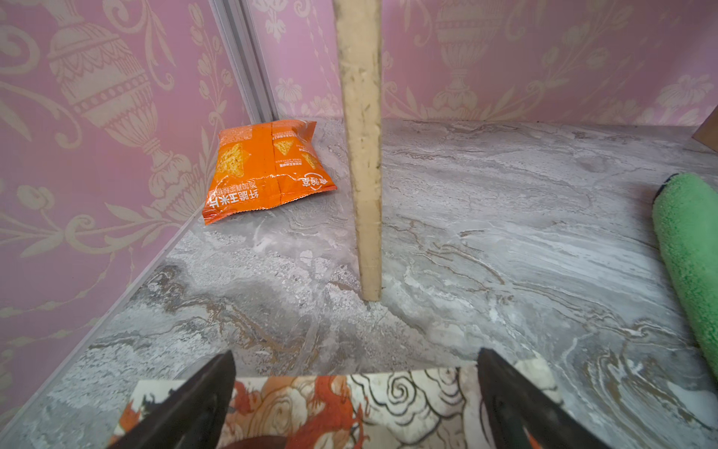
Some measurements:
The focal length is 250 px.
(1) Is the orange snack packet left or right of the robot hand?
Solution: Left
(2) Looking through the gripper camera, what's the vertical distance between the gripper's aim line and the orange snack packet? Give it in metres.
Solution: 0.016 meters up
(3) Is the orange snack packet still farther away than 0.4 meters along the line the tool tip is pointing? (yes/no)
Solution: No
